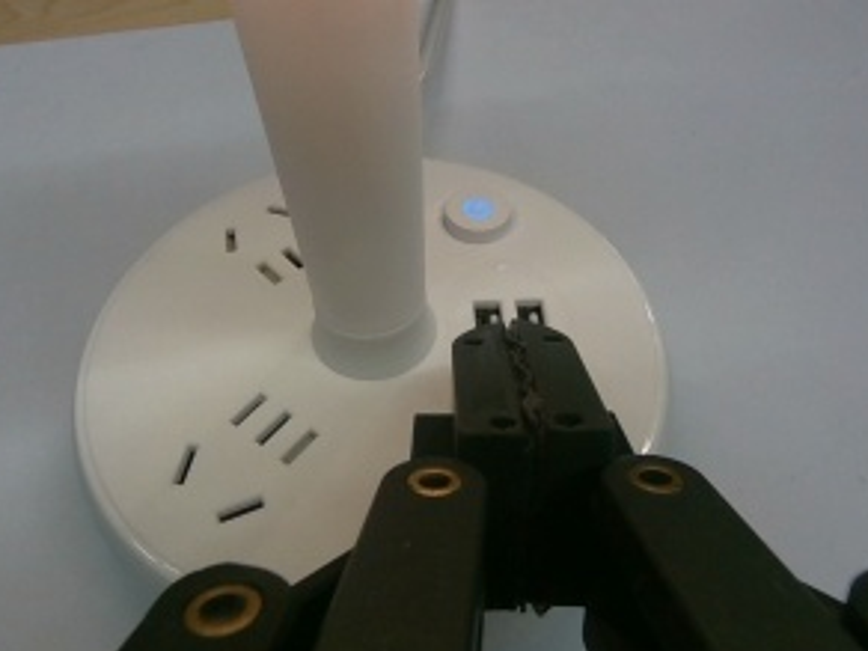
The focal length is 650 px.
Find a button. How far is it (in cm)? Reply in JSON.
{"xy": [480, 212], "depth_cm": 14.6}
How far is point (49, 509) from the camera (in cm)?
13.9
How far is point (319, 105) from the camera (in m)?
0.080
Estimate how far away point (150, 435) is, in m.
0.117
